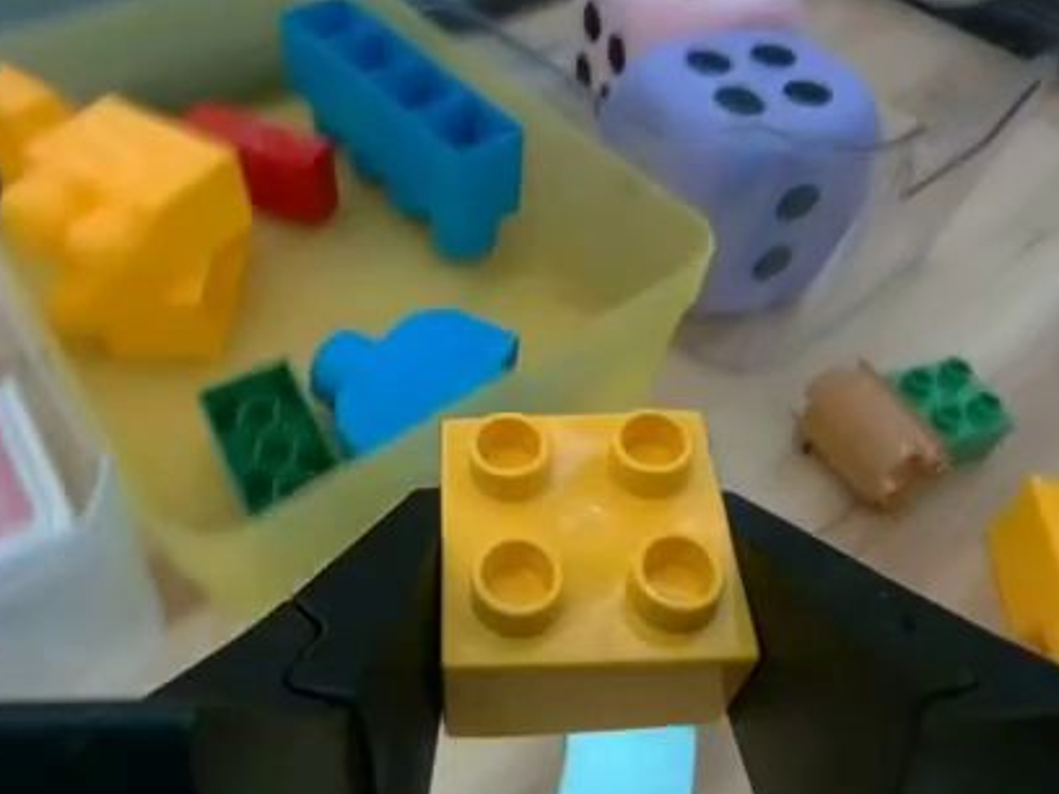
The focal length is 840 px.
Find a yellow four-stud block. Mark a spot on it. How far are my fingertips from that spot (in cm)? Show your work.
Where the fingertips would meet: pixel (584, 536), depth ≈ 11.0 cm
Yellow four-stud block: pixel (585, 561), depth ≈ 8.8 cm
Ahead = object depth − fingertip depth = 8.8 − 11.0 = -2.2 cm
Right of the fingertips ≈ -0.2 cm
Down from the fingertips ≈ -0.1 cm
Distance = √(ahead² + right² + down²) = √((-2.2)² + (-0.2)² + (-0.1)²) = 2.2 cm
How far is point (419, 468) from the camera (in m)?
0.23
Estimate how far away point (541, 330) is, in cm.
32.3
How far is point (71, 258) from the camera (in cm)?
26.1
